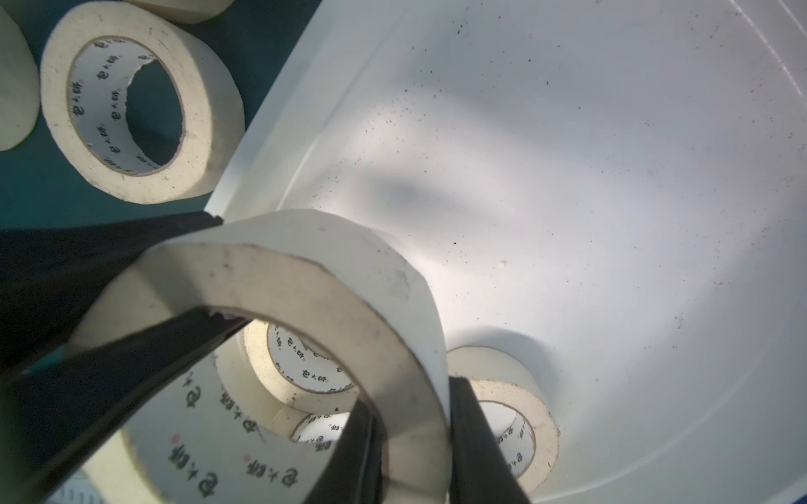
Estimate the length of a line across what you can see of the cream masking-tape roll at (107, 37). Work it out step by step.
Real size ≈ 11.7 cm
Opposite edges: (92, 184), (177, 28)
Apparent size = √((177 - 92)² + (184 - 28)²) = 178 px
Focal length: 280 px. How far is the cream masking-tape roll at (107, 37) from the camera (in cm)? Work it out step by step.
Distance = focal length × real size / apparent size = 280 × 11.7 / 178 = 18.4 cm
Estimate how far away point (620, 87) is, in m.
0.191
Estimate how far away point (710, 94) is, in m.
0.189
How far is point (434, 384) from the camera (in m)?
0.063
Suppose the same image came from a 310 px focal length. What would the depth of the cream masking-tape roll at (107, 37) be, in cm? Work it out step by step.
Distance = focal length × real size / apparent size = 310 × 11.7 / 178 = 20.4 cm
